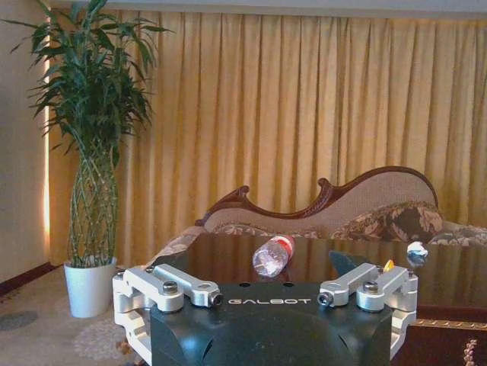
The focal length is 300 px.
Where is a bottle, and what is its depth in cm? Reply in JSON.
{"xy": [272, 255], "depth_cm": 59.7}
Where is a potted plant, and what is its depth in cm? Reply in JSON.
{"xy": [93, 97], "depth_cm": 187.9}
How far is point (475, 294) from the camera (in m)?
0.572
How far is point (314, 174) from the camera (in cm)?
261.6
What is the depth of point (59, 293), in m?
2.285
